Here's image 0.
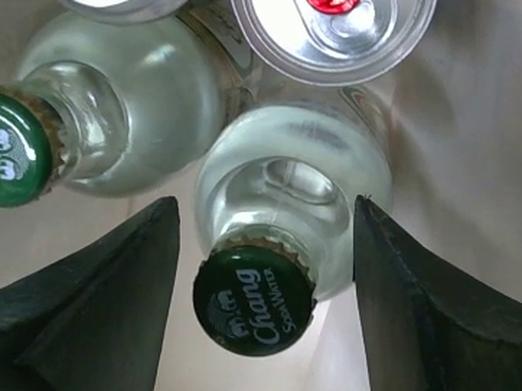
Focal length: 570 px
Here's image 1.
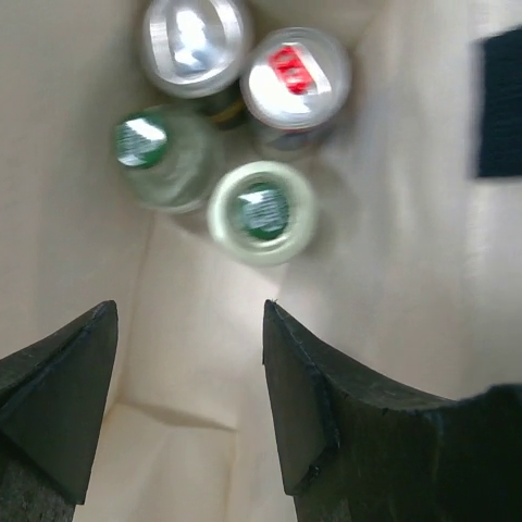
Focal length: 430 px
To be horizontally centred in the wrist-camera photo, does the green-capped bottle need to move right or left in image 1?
right
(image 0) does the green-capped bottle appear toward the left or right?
left
